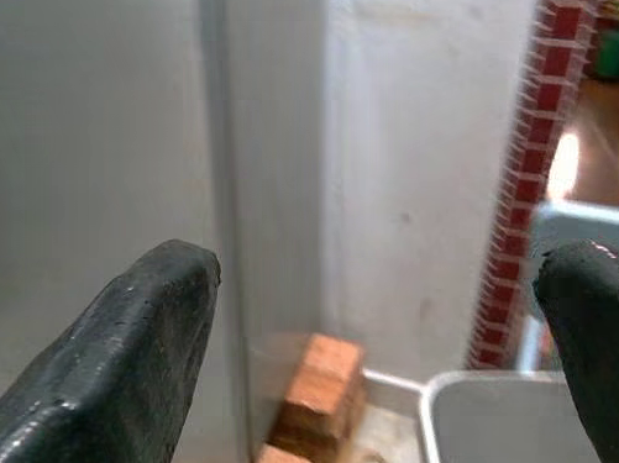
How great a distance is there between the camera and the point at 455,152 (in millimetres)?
834

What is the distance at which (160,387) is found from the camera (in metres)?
0.073

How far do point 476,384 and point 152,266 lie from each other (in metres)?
0.651

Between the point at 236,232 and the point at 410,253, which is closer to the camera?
the point at 236,232

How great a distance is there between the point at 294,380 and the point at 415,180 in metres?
0.436

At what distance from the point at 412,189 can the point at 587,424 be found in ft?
2.712

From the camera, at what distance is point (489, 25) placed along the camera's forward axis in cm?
73.1

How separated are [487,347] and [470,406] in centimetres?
34.5

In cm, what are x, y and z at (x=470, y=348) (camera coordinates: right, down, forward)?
(32.0, 23.4, 96.7)

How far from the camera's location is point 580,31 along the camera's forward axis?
0.659 m

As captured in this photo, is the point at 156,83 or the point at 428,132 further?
the point at 428,132

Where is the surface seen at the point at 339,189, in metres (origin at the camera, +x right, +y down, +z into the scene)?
(0.056, -0.080, 0.941)

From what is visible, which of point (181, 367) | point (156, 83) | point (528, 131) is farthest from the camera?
point (528, 131)

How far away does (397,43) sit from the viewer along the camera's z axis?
2.613 ft

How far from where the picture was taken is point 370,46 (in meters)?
0.814

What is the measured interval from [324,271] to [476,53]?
19.74 inches

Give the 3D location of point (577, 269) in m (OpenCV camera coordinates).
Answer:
(0.048, 0.007, 0.085)

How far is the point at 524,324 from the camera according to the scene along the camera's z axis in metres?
0.892

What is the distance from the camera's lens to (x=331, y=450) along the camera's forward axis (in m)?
0.933

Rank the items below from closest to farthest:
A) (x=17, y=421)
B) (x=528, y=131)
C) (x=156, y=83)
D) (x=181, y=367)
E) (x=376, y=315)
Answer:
(x=17, y=421) → (x=181, y=367) → (x=156, y=83) → (x=528, y=131) → (x=376, y=315)

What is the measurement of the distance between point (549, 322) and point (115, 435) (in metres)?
0.080

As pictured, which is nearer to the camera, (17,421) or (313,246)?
(17,421)

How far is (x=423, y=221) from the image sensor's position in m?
0.908
